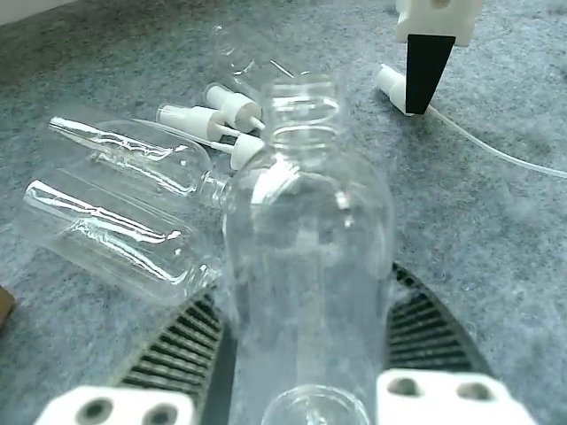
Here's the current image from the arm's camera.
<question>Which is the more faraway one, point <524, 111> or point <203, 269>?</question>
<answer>point <524, 111></answer>
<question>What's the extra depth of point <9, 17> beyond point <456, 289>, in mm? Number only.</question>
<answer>159</answer>
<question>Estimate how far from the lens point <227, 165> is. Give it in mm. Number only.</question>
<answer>254</answer>
